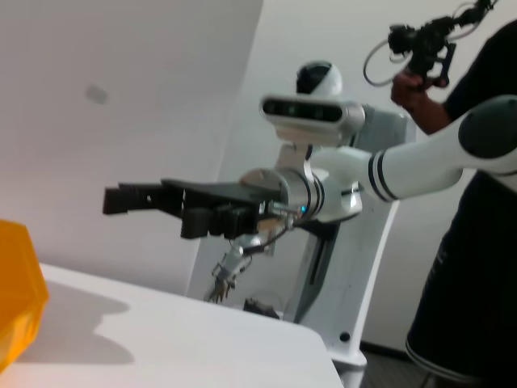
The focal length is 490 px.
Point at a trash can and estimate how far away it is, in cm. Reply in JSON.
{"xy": [16, 299], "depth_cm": 42.4}
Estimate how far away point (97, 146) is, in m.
0.73
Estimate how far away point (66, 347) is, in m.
0.48
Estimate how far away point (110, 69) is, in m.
0.73
